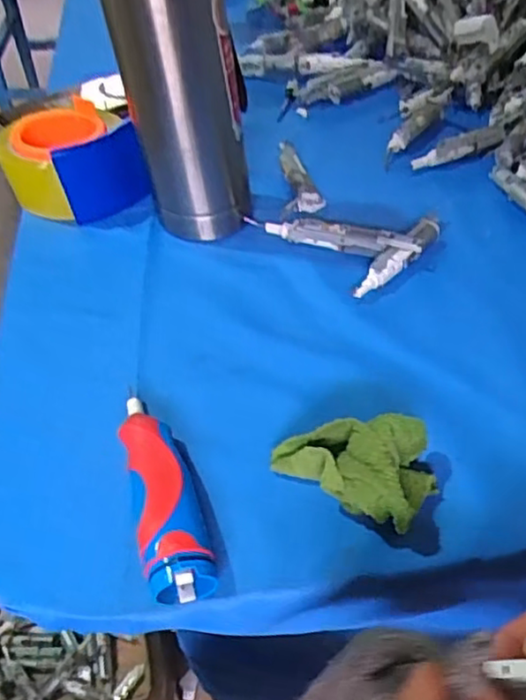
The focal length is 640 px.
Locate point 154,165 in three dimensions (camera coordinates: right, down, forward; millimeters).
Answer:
(-75, -128, 556)

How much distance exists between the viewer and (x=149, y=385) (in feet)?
1.522

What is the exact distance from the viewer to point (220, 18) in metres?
0.501

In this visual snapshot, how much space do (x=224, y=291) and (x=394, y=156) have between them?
9.42 inches

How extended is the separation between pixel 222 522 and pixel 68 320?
21.7cm

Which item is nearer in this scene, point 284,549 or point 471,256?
point 284,549

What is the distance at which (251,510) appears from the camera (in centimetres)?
37.6

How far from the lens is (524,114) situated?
66.3 cm

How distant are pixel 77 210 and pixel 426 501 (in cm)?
39.2

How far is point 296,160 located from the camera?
622 mm

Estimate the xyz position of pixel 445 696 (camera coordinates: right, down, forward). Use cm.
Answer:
(6.2, 12.0, 19.5)

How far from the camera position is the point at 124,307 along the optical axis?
521 millimetres

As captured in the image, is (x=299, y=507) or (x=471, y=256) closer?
(x=299, y=507)

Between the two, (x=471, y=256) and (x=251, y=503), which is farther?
(x=471, y=256)

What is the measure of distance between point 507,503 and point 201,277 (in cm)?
30.3

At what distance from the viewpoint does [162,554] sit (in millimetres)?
329

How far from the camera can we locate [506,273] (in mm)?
522

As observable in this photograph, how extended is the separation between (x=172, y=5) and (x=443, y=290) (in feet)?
0.831

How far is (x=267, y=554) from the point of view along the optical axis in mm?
350

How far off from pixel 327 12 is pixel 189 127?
0.424 meters

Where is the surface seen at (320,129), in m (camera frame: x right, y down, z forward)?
(0.066, -0.207, 0.709)
